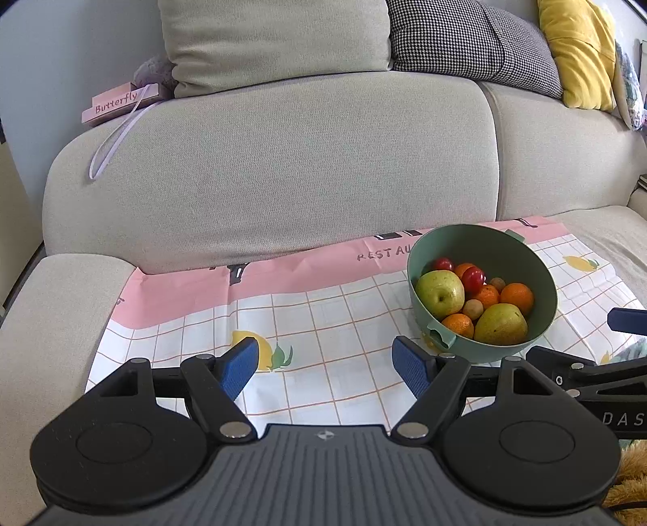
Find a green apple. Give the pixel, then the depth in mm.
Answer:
(440, 294), 332 mm

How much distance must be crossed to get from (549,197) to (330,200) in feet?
1.794

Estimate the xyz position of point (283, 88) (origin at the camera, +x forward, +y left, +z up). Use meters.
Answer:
(0.443, 0.072, 0.305)

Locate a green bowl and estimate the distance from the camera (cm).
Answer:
(542, 278), 31.4 cm

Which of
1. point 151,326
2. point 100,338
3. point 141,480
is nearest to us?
point 141,480

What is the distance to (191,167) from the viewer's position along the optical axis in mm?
440

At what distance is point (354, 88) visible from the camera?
455mm

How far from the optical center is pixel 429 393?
0.074 meters

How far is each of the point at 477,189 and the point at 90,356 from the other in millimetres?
725

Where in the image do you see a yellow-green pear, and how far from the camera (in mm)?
[500, 323], 295 mm

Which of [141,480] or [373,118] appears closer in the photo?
[141,480]

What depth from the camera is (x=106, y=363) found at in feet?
1.022

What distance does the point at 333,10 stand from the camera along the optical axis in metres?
0.388

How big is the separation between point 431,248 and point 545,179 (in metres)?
0.459

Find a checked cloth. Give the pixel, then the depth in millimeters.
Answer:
[323,316], 388 millimeters

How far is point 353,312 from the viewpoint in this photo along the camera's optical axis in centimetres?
39.0

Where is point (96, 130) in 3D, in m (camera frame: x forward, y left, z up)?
(0.409, 0.444, 0.266)

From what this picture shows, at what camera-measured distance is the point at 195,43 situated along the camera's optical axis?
378 millimetres

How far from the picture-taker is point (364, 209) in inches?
20.31

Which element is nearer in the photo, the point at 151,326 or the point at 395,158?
the point at 151,326

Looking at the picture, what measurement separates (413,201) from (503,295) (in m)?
0.253
